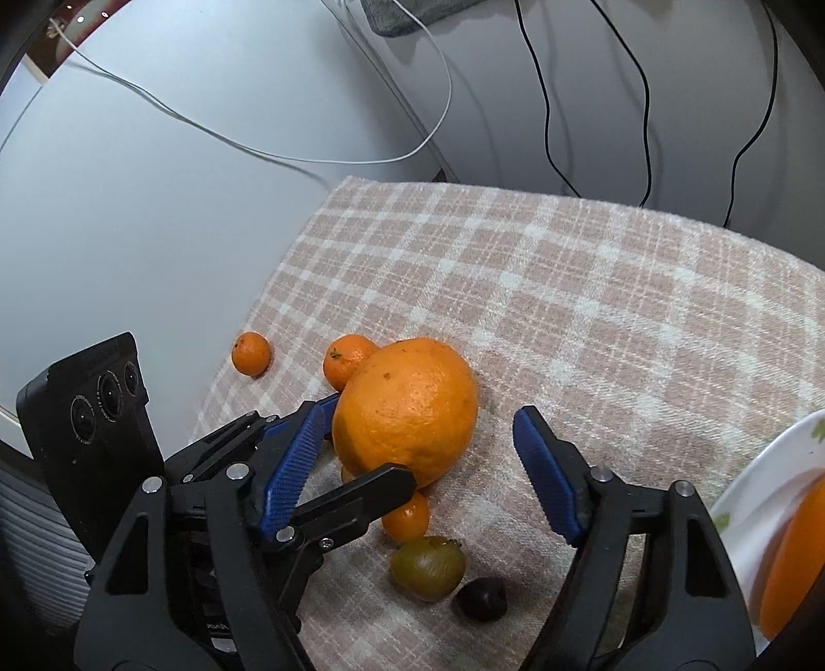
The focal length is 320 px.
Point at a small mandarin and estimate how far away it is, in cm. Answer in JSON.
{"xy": [347, 358], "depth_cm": 18.0}
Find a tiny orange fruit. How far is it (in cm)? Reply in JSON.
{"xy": [407, 519], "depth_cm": 12.8}
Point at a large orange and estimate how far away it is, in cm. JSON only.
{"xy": [407, 409], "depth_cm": 11.3}
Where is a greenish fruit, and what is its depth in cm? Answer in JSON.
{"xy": [427, 566], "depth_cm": 10.6}
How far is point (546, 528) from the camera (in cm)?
11.3
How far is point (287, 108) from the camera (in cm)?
28.0
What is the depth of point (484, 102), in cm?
32.5
